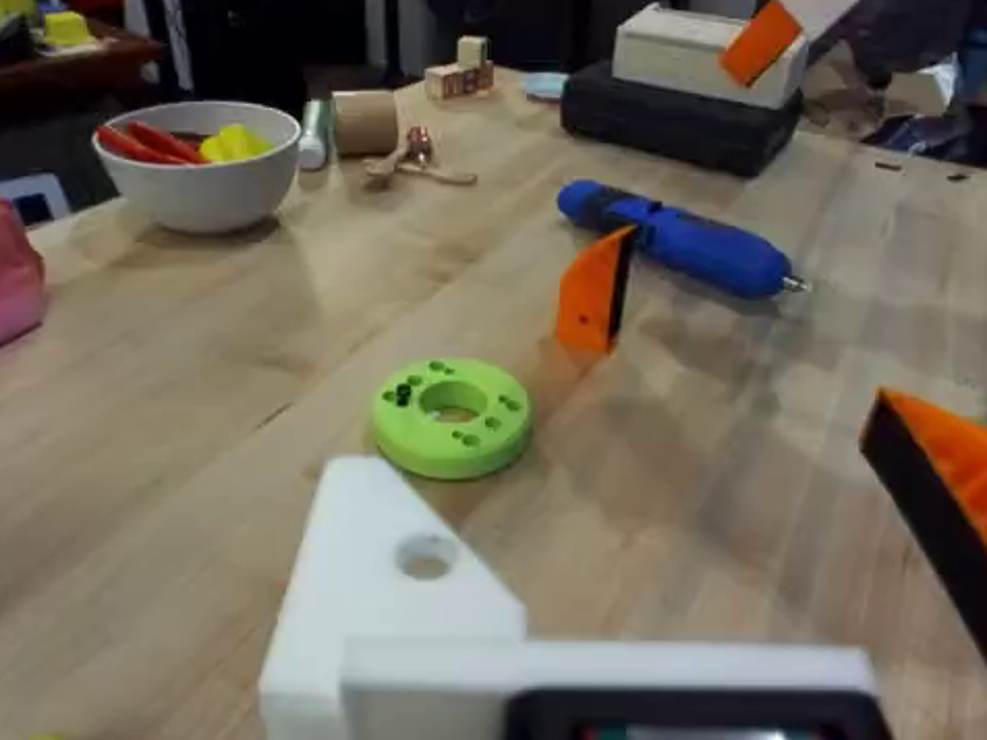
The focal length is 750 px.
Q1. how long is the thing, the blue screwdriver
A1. 219mm

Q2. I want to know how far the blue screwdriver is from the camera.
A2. 569mm

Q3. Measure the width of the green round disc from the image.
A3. 84mm

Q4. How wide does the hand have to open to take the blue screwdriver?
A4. 42mm

